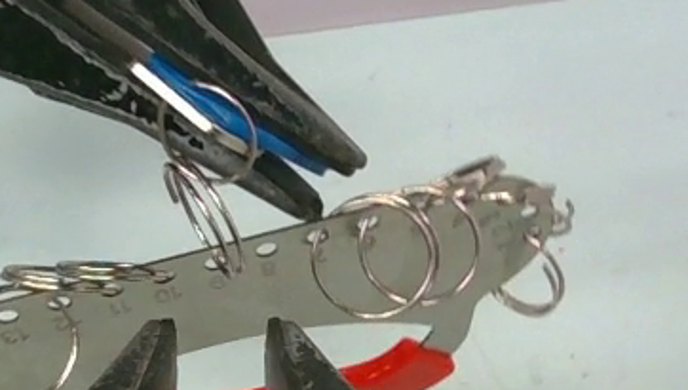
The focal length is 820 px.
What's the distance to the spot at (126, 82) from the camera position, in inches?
5.2 in

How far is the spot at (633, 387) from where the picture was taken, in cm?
46.3 cm

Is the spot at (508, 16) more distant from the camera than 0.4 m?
yes

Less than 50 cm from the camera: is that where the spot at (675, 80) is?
no

